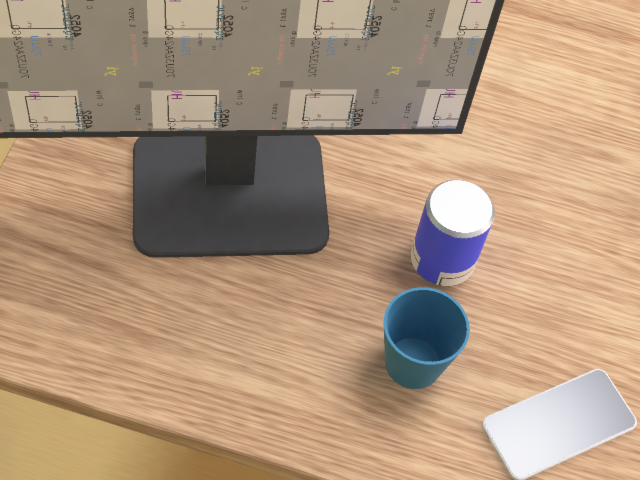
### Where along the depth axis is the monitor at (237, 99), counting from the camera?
1.19 m

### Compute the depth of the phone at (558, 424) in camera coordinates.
1.22 m

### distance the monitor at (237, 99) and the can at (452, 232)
0.26 m

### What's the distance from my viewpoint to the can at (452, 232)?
1.21 m

